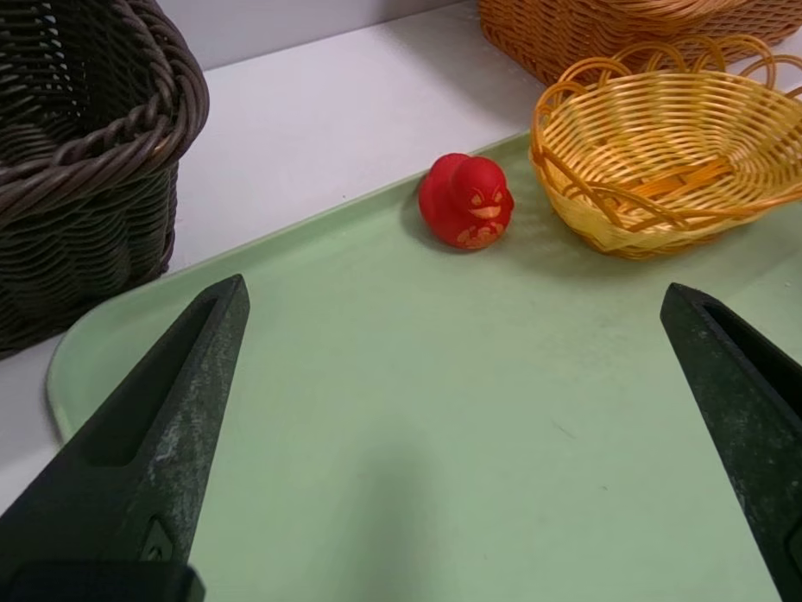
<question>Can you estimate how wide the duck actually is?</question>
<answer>4.7 centimetres</answer>
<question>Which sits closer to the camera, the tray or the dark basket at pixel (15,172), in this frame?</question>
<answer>The dark basket</answer>
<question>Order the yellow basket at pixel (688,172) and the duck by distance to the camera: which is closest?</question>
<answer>The duck</answer>
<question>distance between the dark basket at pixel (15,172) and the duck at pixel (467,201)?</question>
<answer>17.0 centimetres</answer>
